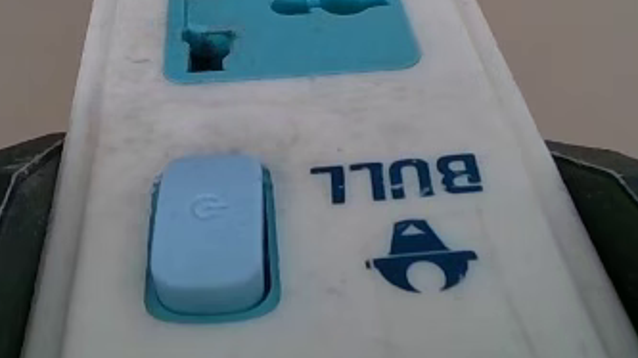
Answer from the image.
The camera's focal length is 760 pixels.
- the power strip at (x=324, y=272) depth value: 7.0 cm
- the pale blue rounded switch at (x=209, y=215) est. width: 1.1 cm
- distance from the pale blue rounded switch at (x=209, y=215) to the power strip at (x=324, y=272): 1.2 cm
